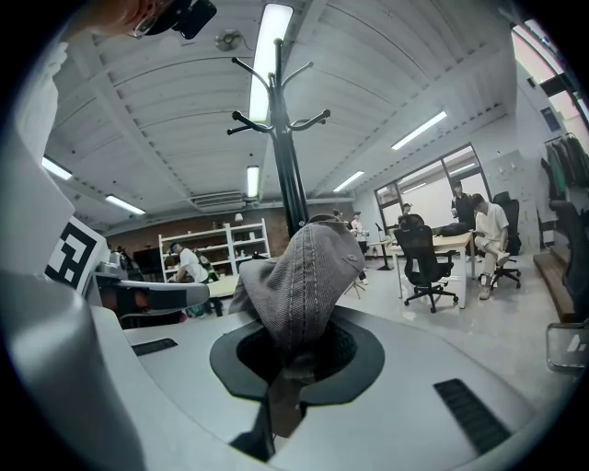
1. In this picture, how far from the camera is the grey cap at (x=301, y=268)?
~8.1 cm
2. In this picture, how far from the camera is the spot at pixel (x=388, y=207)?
~403.4 cm
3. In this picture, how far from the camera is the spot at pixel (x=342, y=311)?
~8.6 cm
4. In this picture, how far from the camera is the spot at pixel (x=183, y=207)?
~330.1 cm
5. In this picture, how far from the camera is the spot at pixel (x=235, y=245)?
~358.4 cm
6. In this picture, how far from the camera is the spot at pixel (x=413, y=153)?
~277.2 cm
